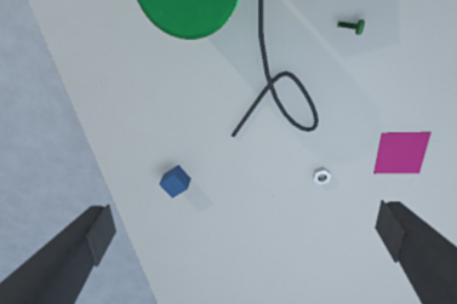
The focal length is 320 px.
In the image from the wrist camera, what shift lines the gripper up on the bolt?
Right: 108 mm, then up: 54 mm
What side-to-side motion aligns the claw with pixel x=87, y=115?
Left: 187 mm
Where is the block seen at x=175, y=181 left-right relative to the gripper fingers, and how far?
Left: 84 mm
